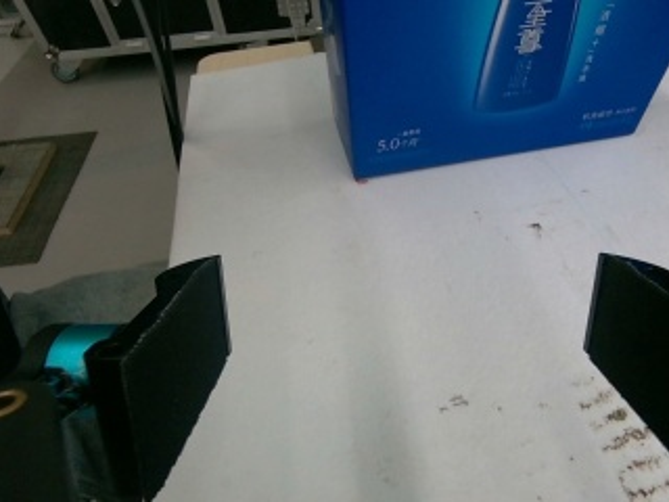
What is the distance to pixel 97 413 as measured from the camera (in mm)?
64

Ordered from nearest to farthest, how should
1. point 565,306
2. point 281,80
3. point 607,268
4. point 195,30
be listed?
point 607,268
point 565,306
point 281,80
point 195,30

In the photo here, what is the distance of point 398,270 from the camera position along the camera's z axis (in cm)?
34.6

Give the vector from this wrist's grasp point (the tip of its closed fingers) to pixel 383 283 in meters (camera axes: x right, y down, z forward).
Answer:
(0.022, 0.017, 0.223)

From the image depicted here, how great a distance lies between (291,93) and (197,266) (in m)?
0.509

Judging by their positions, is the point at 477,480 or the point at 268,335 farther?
the point at 268,335

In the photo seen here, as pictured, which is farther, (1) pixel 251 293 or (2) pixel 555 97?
(2) pixel 555 97

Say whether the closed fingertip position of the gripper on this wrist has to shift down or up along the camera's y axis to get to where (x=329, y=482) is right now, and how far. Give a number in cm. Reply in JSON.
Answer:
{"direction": "down", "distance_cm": 11.1}

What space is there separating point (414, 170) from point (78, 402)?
1.315 ft

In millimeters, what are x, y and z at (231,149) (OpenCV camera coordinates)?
(-100, -99, 449)

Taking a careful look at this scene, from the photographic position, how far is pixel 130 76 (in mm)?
2103

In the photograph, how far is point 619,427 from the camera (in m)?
0.264

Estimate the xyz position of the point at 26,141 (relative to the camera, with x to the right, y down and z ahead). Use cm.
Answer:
(-109.3, -39.1, 166.5)

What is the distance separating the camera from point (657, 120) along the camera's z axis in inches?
17.14

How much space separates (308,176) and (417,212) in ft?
0.352

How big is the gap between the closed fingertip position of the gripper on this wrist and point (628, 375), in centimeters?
5.3

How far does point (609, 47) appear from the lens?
346 millimetres

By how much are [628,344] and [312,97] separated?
0.517 meters

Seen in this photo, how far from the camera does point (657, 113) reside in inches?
17.41

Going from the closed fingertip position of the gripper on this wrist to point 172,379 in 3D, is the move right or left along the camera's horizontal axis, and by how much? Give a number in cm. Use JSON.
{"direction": "left", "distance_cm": 4.1}

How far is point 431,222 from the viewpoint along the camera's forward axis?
1.275ft

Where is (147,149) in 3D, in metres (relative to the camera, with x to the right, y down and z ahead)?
(-0.671, -0.366, 1.671)

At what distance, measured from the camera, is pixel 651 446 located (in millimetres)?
257

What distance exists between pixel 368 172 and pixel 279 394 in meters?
0.225

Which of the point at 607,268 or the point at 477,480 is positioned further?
the point at 477,480

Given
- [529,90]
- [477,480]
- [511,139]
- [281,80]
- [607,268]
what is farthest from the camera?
[281,80]

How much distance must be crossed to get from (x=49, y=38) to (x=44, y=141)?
0.563 metres
